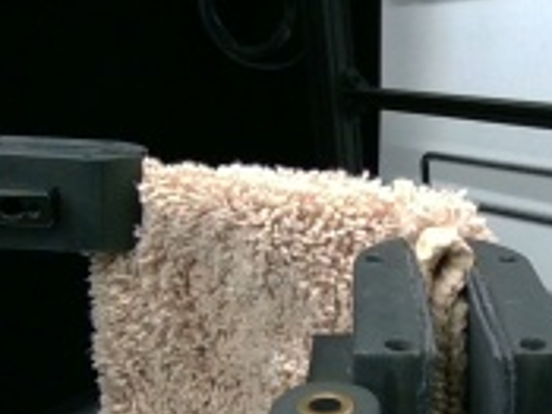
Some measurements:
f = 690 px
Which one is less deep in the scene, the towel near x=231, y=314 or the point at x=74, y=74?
The nearer one is the towel near x=231, y=314.
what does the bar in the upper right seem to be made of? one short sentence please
it looks like it's made of black metal.
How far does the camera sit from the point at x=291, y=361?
It's about 153mm away.
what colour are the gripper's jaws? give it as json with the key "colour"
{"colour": "dark grey"}
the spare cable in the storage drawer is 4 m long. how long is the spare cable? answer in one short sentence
the spare cable is 4 m long.
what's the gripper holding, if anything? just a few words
a fluffy piece of cloth
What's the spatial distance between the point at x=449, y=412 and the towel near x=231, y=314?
About 83mm, straight-line.
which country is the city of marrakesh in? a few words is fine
it's in morocco
